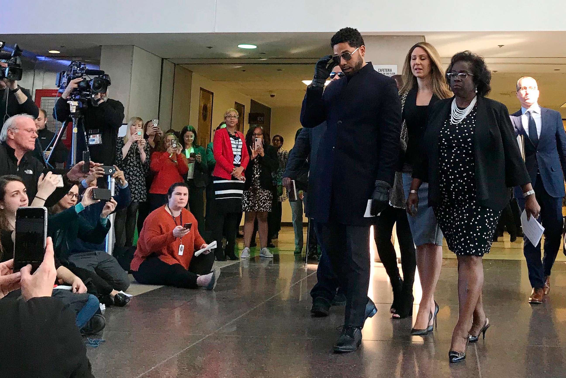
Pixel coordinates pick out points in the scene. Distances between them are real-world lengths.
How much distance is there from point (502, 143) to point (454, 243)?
0.54 m

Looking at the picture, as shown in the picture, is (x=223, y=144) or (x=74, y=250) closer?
(x=74, y=250)

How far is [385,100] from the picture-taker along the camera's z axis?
11.5 ft

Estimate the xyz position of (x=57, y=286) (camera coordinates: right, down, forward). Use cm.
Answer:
(-122, 52, 358)

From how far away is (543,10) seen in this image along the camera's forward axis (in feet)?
25.3

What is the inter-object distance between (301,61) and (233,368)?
7523 mm

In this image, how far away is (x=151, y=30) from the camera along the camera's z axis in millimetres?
8477

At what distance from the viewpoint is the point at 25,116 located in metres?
4.24

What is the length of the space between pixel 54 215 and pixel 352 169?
69.0 inches

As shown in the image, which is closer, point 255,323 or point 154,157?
point 255,323

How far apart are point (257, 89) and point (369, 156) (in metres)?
10.2

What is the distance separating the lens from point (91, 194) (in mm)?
3902

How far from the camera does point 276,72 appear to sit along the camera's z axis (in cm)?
1130

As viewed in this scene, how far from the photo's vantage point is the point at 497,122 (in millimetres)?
3258

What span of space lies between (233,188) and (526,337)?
4811 mm

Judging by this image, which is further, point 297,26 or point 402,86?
point 297,26

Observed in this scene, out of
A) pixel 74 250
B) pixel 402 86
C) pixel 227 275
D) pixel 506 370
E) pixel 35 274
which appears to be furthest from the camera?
pixel 227 275

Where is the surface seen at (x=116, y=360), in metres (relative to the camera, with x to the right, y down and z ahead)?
(-0.80, 0.82, 3.20)

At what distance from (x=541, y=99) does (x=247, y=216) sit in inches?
366

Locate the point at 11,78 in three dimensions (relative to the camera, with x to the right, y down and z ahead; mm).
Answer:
(-1960, -794, 4805)

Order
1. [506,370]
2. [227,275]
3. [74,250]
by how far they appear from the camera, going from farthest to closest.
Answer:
[227,275] > [74,250] > [506,370]

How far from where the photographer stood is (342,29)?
11.5 feet

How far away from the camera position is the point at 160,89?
395 inches
